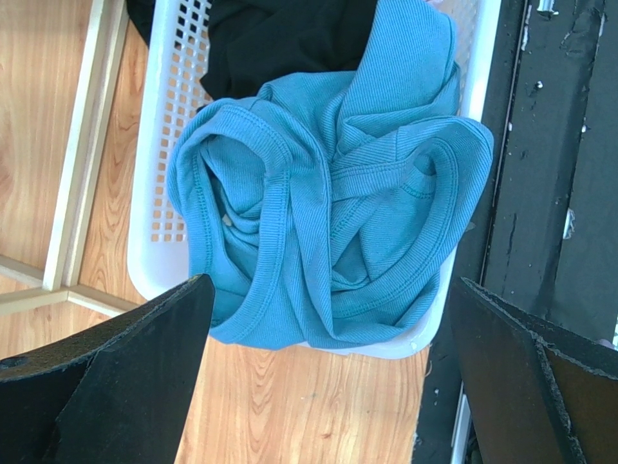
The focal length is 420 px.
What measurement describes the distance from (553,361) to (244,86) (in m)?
0.293

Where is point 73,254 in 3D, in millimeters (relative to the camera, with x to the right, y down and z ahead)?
(-264, 26, 484)

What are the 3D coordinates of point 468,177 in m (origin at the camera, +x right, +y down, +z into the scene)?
(0.105, -0.036, 0.269)

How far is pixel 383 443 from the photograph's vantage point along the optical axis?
1.368 ft

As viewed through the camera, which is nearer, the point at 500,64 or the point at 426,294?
the point at 426,294

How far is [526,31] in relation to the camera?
0.367 metres

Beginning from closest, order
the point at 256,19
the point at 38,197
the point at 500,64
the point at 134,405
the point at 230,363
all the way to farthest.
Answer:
the point at 134,405 < the point at 256,19 < the point at 500,64 < the point at 230,363 < the point at 38,197

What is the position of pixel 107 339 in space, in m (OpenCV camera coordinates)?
(-0.043, 0.023, 0.091)

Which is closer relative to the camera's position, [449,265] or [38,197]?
[449,265]

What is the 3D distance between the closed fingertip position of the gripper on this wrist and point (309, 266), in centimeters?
13.2

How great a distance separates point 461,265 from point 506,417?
0.319m

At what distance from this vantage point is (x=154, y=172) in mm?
363

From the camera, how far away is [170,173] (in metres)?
0.305

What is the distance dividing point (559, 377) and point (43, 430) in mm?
87

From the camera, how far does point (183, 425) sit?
12.3cm

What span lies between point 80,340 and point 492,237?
14.36 inches

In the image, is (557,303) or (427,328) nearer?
(427,328)

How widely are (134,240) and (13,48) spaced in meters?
0.352

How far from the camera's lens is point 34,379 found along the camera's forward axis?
0.210 feet

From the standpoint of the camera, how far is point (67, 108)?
507mm

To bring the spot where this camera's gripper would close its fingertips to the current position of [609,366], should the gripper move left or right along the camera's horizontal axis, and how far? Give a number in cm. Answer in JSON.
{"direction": "right", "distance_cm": 4.6}

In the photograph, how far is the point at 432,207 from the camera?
0.956 feet

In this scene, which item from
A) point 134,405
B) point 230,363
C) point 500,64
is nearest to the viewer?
point 134,405

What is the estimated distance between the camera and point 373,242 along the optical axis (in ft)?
0.982

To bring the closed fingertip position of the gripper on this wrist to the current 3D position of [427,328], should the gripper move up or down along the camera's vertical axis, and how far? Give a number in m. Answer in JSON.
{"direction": "down", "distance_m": 0.050}

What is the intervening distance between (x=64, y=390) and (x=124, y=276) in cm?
46.0

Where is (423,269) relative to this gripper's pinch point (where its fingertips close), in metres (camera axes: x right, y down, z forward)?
(0.073, 0.006, 0.141)
